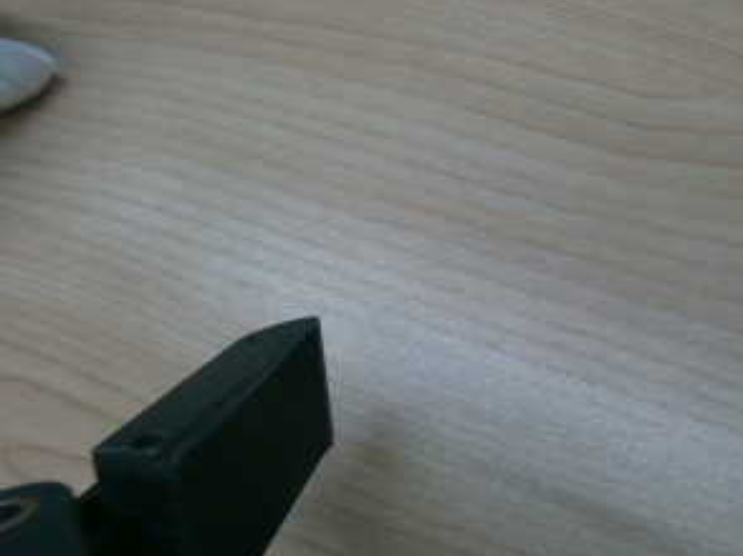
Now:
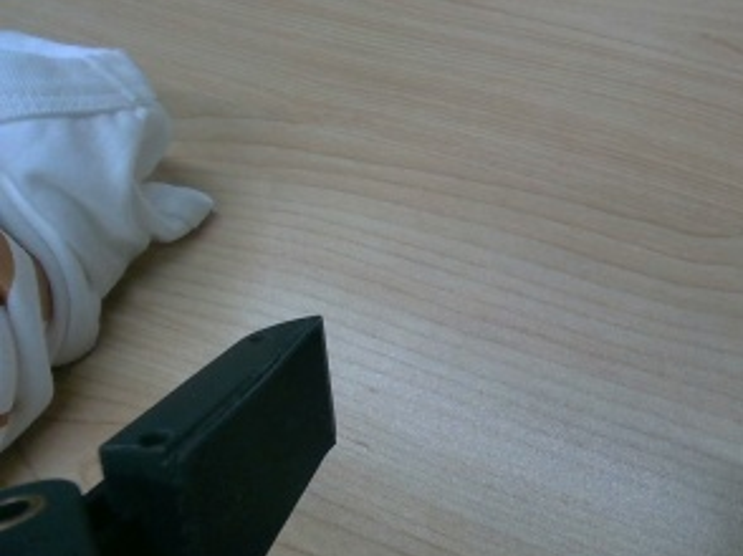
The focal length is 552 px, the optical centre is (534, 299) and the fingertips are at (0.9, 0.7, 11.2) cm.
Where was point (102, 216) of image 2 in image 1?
out of view
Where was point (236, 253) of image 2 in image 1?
[85, 127]
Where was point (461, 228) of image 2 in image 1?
[363, 93]
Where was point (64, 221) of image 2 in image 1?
out of view
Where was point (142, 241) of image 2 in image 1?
out of view
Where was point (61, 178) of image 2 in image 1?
out of view
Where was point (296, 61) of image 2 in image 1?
out of view
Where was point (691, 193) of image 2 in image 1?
[648, 48]
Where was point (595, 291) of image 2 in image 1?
[521, 164]
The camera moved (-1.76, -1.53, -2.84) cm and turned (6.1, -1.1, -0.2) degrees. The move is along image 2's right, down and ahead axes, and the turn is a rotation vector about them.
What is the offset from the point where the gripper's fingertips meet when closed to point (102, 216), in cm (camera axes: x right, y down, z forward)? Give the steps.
Same point in image 1: out of view, so can't triangulate
Depth: about 15.3 cm
Right of the camera: about -12.1 cm
Down from the camera: about -2.4 cm
Offset = (right, down, depth) - fingertips = (-12.1, -2.4, 15.3) - (0.9, 0.7, 11.2) = (-13.0, -3.1, 4.1) cm
Would closing now pinch that exact spot? no
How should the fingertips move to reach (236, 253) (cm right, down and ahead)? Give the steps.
Same point in image 1: (85, 127)
Lens distortion: small
With the camera's turn undone = (85, 127) rotated by (-6.1, 1.1, 0.2) degrees = (114, 190)
Disparity in x = 114 - 236 = -122 px
Pixels from centre = 114 - 534 = -420 px
Depth = (focal length * move right - pixels from centre * move ahead) / disparity = (552 * (-1.76) - (-420) * (-2.84)) / (-122) = (-971.52 - 1192.8) / (-122) = -2164.32 / (-122) = 17.7 cm
Right of the camera = (x - centre x) * depth / focal length = (236 - 534) * 17.7 / 552 = -9.6 cm
Down from the camera = (y - centre y) * depth / focal length = (253 - 299) * 17.7 / 552 = -1.5 cm
Offset = (right, down, depth) - fingertips = (-9.6, -1.5, 17.7) - (0.9, 0.7, 11.2) = (-10.5, -2.2, 6.5) cm
Would closing now pinch that exact spot? no
